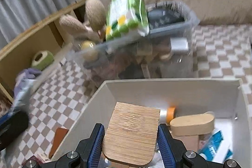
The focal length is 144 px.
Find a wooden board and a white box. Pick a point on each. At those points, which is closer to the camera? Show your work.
Wooden board: at (132, 135), depth ≈ 11.1 cm
White box: at (176, 91), depth ≈ 28.4 cm
Compare the depths: 11.1 < 28.4
Closer to the camera: wooden board
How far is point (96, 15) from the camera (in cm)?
34.4
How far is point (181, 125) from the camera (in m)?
0.259
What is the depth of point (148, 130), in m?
0.114
